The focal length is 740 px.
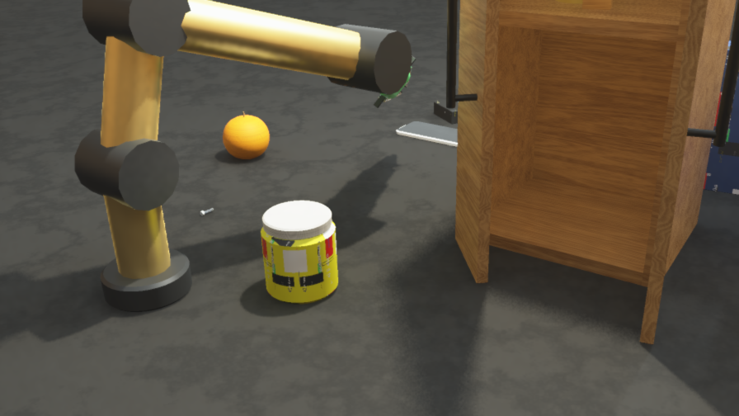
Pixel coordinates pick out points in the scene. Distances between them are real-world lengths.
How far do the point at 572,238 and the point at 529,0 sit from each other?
31.5cm

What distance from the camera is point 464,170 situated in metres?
0.932

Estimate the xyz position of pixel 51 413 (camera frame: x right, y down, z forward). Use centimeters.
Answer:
(-31.1, 20.0, 72.0)

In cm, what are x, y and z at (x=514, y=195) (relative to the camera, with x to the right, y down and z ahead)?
(21.9, -1.9, 111.4)

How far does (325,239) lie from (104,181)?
0.256 metres

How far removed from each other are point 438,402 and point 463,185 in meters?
0.319

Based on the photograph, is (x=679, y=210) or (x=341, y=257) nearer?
(x=679, y=210)

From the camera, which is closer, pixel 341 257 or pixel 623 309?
pixel 623 309

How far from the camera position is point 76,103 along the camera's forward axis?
169.6cm

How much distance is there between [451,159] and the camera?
1.303 metres

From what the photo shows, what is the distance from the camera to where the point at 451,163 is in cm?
128.6

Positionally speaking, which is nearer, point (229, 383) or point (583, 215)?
point (229, 383)

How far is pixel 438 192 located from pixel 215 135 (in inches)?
20.37

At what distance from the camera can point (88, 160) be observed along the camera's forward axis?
832 mm

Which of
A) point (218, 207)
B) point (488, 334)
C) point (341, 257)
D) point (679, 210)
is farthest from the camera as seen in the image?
point (218, 207)

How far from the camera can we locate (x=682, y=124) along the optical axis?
686 millimetres

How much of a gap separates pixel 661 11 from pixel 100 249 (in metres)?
0.787

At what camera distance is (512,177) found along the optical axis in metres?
1.102

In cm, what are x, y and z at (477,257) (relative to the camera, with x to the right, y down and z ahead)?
(13.1, 6.0, 89.9)

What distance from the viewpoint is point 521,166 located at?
3.684ft

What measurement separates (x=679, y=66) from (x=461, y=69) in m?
0.250

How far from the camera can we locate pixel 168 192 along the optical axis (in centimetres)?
85.7

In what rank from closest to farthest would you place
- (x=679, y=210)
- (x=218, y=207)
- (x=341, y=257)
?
(x=679, y=210)
(x=341, y=257)
(x=218, y=207)
